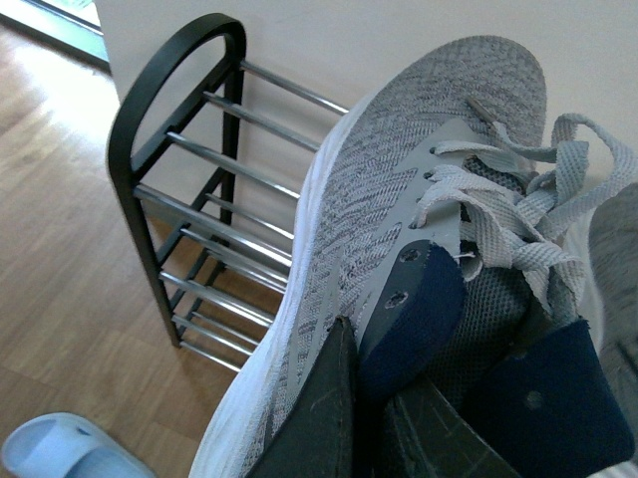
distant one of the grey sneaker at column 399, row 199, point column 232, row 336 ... point column 232, row 336
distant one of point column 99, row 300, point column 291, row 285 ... point column 99, row 300
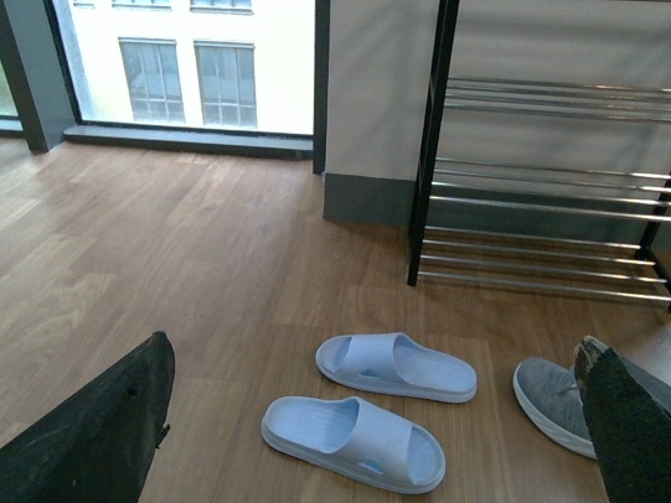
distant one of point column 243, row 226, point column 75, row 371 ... point column 243, row 226
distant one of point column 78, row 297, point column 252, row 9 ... point column 252, row 9
